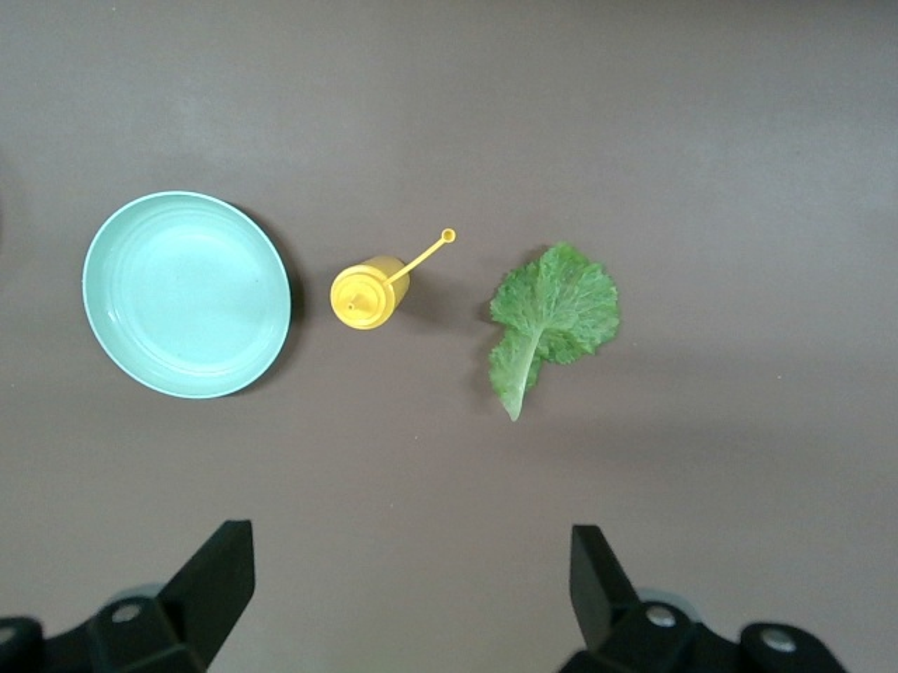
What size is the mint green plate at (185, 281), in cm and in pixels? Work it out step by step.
Real size ≈ 19.8 cm
Edges: (83, 295), (289, 295)
Size in the image = 289 - 83 = 206 px
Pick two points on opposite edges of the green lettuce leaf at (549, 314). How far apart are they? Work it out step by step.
Real size ≈ 14.1 cm
Edges: (491, 364), (603, 270)
Size in the image = sqrt((603 - 491)^2 + (364 - 270)^2) = 146 px
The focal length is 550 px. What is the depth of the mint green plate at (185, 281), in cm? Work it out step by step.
Depth = focal length * real size / size in the image = 550 * 19.8 / 206 = 52.9 cm
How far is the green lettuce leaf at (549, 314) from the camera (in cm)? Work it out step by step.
Depth = focal length * real size / size in the image = 550 * 14.1 / 146 = 53.1 cm
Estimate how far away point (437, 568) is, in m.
0.602
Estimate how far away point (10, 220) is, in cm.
52.6
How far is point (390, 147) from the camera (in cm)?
51.0
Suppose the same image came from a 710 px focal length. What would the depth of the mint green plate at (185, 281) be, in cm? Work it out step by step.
Depth = focal length * real size / size in the image = 710 * 19.8 / 206 = 68.2 cm
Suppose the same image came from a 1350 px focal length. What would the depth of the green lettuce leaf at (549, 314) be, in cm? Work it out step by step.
Depth = focal length * real size / size in the image = 1350 * 14.1 / 146 = 130.4 cm
